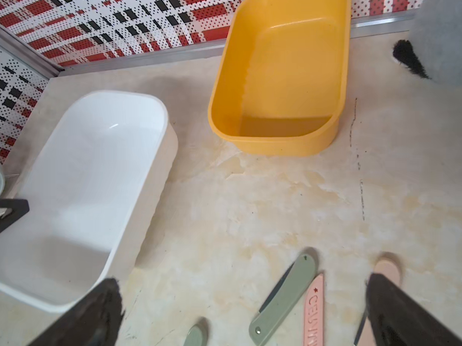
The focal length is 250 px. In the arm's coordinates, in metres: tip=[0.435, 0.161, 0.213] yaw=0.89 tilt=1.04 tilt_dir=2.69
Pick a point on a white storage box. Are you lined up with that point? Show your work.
White storage box: pixel (95, 180)
Going straight down, the gripper lands at: (310, 309)
Gap right in the picture ≈ -0.288 m
Gap up in the picture ≈ 0.155 m
Picture right, in the arm's axes = (cos(yaw), sin(yaw)) = (cos(0.89), sin(0.89)) = (0.629, 0.777)
Picture up, in the arm's axes = (-sin(yaw), cos(yaw)) = (-0.777, 0.629)
Move = gap right · picture right + gap up · picture up = -0.288 · (0.629, 0.777) + 0.155 · (-0.777, 0.629) = (-0.302, -0.126) m
Target = tip + move = (0.435, 0.161) + (-0.302, -0.126) = (0.133, 0.035) m
Length of the move = √((-0.302)² + (-0.126)²) = 0.327 m
Lined up (within 0.02 m)? 0.327 ≥ 0.02, so no
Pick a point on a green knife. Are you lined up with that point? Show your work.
Green knife: pixel (294, 283)
Going straight down, the gripper lands at: (310, 309)
Gap right in the picture ≈ -0.013 m
Gap up in the picture ≈ 0.022 m
Picture right, in the arm's axes = (cos(yaw), sin(yaw)) = (cos(0.89), sin(0.89)) = (0.629, 0.777)
Picture up, in the arm's axes = (-sin(yaw), cos(yaw)) = (-0.777, 0.629)
Move = gap right · picture right + gap up · picture up = -0.013 · (0.629, 0.777) + 0.022 · (-0.777, 0.629) = (-0.025, 0.004) m
Target = tip + move = (0.435, 0.161) + (-0.025, 0.004) = (0.410, 0.165) m
Length of the move = √((-0.025)² + 0.004²) = 0.025 m
Lined up (within 0.02 m)? 0.025 ≥ 0.02, so no
